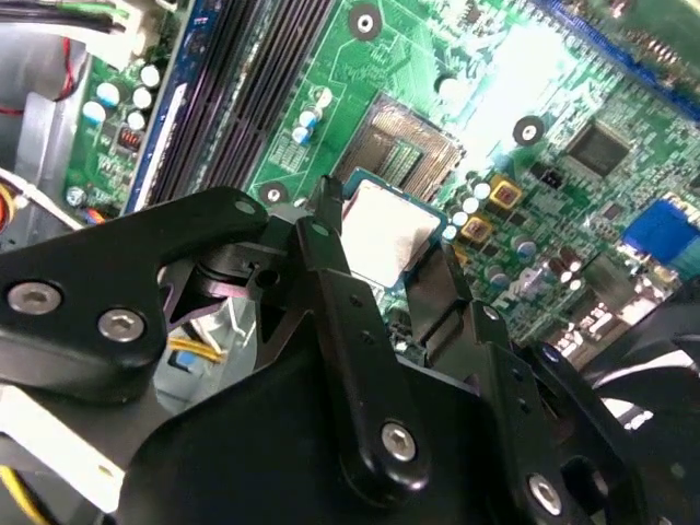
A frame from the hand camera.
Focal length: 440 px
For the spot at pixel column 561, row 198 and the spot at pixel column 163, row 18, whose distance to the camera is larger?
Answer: The spot at pixel column 561, row 198.
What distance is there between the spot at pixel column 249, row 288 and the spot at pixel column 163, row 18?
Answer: Approximately 4.1 inches.
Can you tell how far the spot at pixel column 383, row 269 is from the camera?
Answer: Approximately 6.3 inches.
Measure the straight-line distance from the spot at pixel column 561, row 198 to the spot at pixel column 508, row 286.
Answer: Approximately 1.9 inches.
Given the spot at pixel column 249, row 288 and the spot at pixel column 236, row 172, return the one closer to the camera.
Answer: The spot at pixel column 249, row 288.
